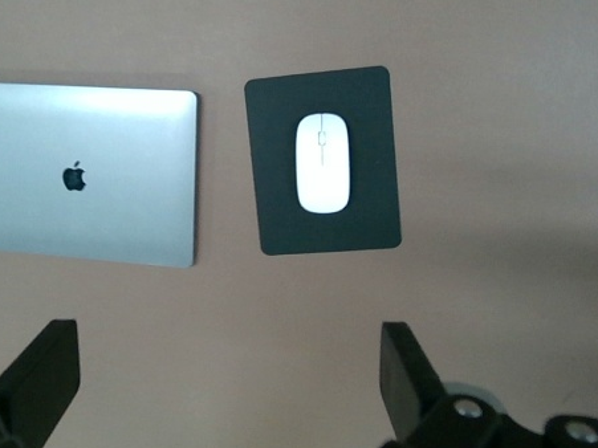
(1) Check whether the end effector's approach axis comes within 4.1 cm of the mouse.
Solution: no
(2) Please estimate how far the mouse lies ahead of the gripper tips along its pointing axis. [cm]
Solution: 40.8 cm
